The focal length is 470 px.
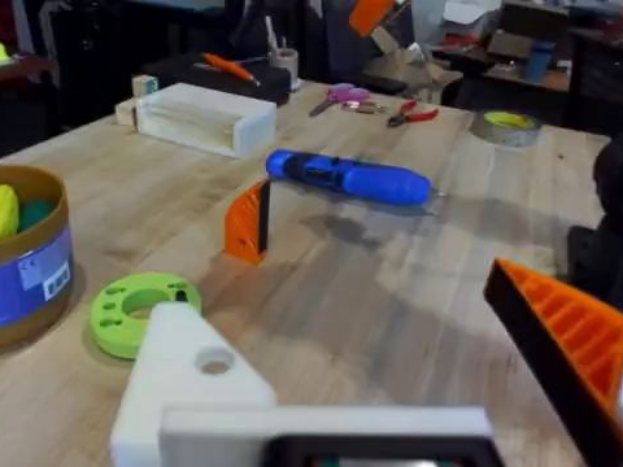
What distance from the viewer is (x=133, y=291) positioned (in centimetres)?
38.6

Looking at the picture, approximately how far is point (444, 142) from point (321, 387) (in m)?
0.55

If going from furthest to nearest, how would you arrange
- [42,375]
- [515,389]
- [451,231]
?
[451,231] → [515,389] → [42,375]

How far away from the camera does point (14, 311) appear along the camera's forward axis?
0.33 meters

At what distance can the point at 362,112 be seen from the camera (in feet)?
2.91

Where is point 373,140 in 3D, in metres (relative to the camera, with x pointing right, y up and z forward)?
(0.098, 0.149, 0.771)

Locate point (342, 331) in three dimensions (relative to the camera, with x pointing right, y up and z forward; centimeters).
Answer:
(2.5, -8.2, 40.0)

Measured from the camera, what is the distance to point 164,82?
2.612ft

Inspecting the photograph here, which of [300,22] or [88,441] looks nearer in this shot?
[88,441]

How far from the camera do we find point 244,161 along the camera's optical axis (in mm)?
666

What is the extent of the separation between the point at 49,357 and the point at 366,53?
1441mm

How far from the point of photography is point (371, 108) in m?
0.91

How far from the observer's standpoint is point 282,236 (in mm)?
513

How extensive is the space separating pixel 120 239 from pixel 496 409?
377mm

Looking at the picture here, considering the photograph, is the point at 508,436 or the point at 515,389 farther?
the point at 515,389

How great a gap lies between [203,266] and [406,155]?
399mm

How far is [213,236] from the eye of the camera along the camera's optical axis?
501 millimetres

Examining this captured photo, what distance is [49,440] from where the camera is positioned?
289 millimetres

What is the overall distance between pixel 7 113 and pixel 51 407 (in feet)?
11.37

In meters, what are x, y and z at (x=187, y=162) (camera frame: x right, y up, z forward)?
(-0.173, 0.099, 0.648)

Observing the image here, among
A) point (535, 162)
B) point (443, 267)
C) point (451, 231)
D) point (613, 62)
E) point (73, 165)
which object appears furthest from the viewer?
point (613, 62)

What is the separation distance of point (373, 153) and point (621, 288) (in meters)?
0.39
